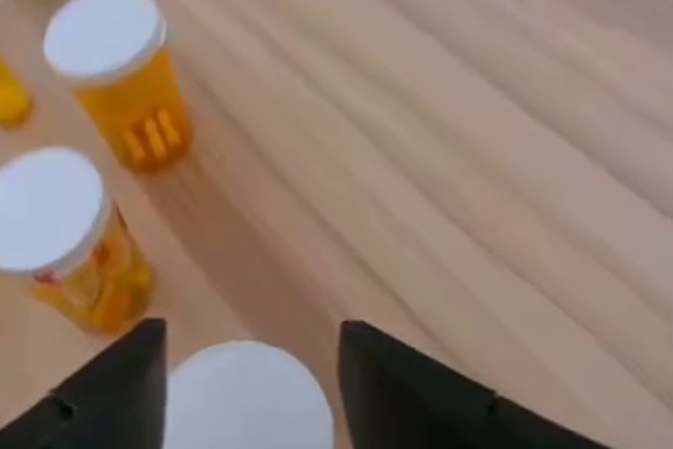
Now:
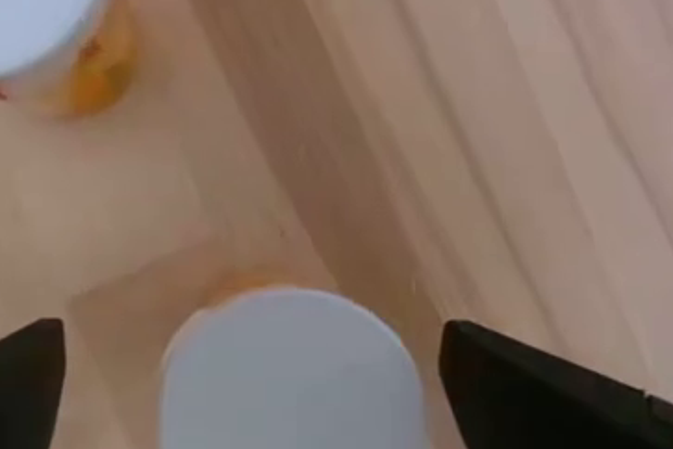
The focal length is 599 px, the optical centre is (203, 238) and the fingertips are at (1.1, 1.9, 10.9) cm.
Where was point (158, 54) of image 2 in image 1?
[167, 284]
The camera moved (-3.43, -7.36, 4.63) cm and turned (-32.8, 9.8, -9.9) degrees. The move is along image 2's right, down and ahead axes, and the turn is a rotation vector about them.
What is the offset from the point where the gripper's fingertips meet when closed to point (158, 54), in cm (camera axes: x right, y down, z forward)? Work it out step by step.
Match in image 1: (167, 284)
Lens distortion: small
With the camera's turn undone = (167, 284) rotated by (32.8, -9.8, 9.9) degrees = (72, -108)
Disparity in y = -108 - 54 = -162 px
Pixels from centre = -108 - 238 = -346 px
Depth = (focal length * move down - pixels from centre * move ahead) / disparity = (599 * (-7.36) - (-346) * 4.63) / (-162) = (-4408.64 - (-1601.98)) / (-162) = -2806.66 / (-162) = 17.3 cm
Right of the camera = (x - centre x) * depth / focal length = (158 - 203) * 17.3 / 599 = -1.3 cm
Down from the camera = (y - centre y) * depth / focal length = (54 - 238) * 17.3 / 599 = -5.3 cm
Offset = (right, down, depth) - fingertips = (-1.3, -5.3, 17.3) - (1.1, 1.9, 10.9) = (-2.4, -7.2, 6.4) cm
Between the fingers? no
